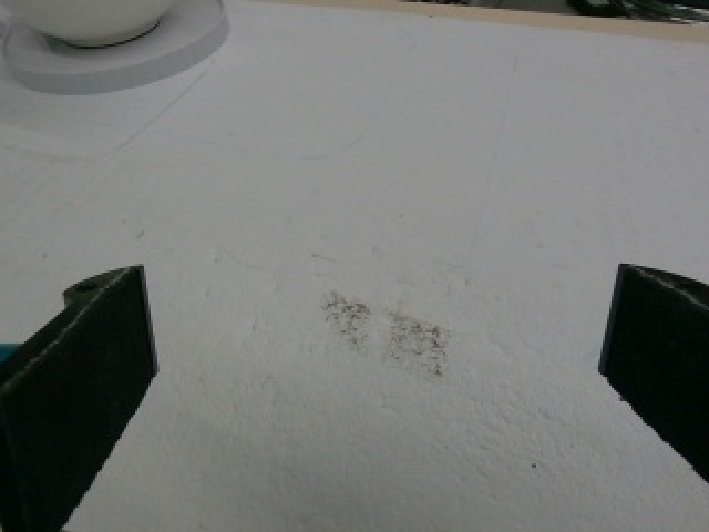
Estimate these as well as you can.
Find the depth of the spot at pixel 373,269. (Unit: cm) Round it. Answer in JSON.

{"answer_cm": 21}

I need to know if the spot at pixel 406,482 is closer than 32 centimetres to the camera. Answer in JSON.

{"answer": true}

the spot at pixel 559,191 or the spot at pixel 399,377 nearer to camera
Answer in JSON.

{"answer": "spot at pixel 399,377"}

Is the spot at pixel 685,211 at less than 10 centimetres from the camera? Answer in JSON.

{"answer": false}

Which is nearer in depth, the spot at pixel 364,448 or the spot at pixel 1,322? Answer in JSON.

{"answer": "spot at pixel 364,448"}

